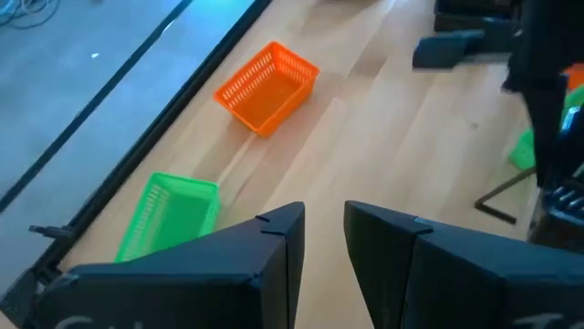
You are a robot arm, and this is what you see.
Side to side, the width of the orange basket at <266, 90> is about 15 cm.
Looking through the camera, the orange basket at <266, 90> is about 56 cm away.
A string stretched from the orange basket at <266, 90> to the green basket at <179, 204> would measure 26 cm.
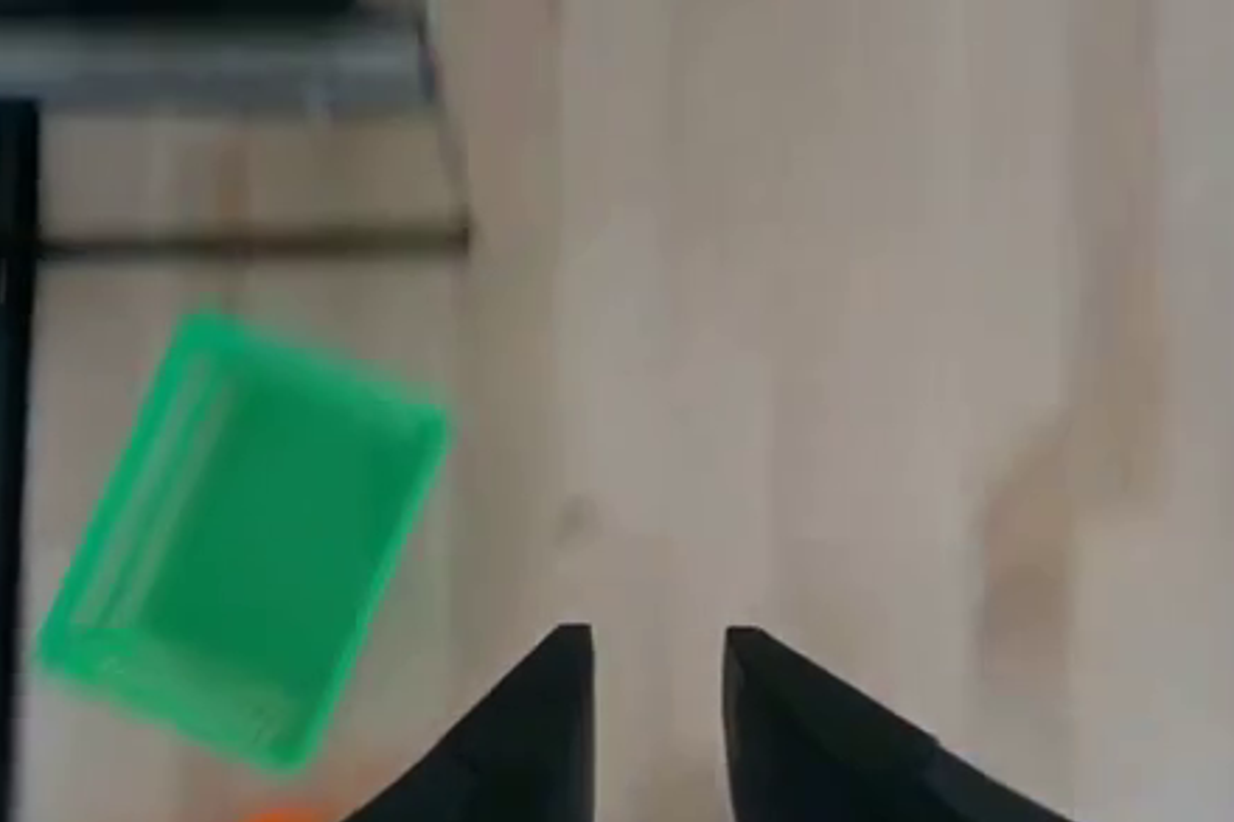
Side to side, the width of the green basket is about 12 cm.
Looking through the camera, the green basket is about 40 cm away.
